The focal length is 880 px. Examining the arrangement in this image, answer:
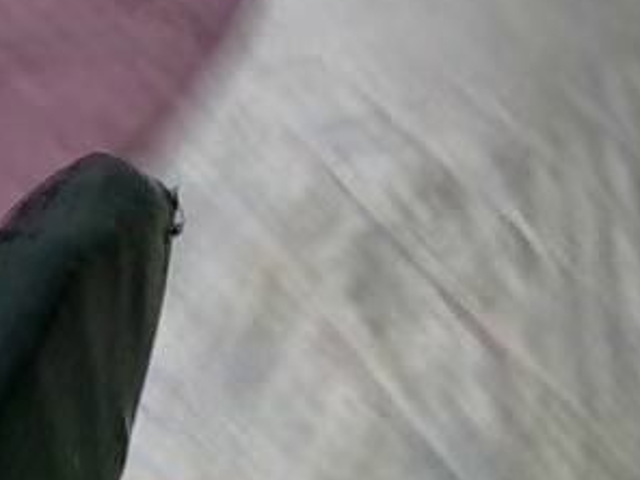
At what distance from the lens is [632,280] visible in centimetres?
64.0

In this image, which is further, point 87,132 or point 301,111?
point 301,111

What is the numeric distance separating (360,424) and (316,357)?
0.053 m

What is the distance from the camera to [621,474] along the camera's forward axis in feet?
1.685

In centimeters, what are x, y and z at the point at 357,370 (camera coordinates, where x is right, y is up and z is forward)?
(2.3, -7.9, 54.5)

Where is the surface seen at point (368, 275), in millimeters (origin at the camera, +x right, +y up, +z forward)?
(33, -24, 606)

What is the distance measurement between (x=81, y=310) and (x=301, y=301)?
0.505 metres

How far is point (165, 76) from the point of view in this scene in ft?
2.343

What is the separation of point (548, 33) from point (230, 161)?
416mm

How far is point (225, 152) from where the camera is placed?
68.1cm

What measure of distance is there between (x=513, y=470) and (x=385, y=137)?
1.026ft

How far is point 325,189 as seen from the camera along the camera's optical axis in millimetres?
666

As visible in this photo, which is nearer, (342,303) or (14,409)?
(14,409)

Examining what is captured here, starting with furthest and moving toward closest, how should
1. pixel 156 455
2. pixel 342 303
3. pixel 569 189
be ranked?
pixel 569 189 > pixel 342 303 > pixel 156 455

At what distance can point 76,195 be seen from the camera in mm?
86

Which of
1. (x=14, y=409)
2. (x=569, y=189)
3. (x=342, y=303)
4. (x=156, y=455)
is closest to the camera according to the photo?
(x=14, y=409)

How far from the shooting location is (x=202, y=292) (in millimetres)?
573

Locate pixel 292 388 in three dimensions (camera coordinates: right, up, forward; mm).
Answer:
(-15, -86, 529)

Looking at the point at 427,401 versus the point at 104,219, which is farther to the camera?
the point at 427,401

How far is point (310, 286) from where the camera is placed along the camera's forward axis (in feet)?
1.935

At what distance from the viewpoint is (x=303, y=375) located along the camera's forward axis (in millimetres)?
537

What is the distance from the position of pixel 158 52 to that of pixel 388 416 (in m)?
0.374

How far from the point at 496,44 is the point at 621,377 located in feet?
1.369
